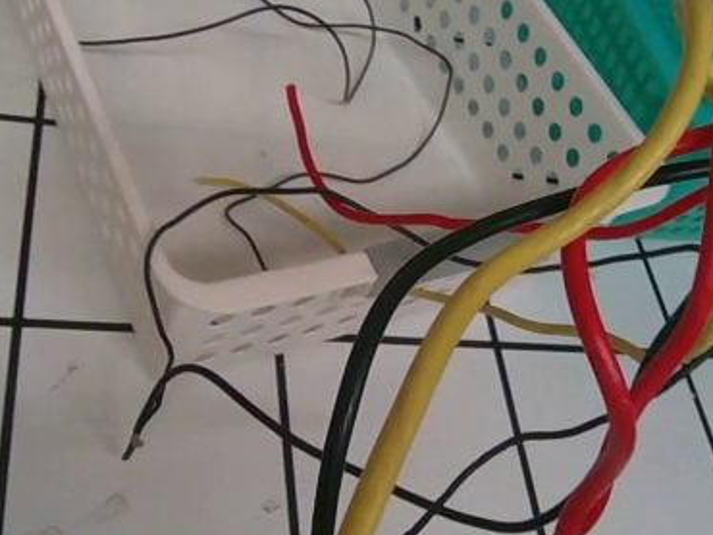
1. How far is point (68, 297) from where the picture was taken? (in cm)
28.5 cm
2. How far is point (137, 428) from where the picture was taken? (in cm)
26.5 cm
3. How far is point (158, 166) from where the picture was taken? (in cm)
33.0 cm
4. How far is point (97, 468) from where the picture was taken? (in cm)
25.3 cm
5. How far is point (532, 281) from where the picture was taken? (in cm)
36.8 cm
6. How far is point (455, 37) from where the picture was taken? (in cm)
38.7 cm
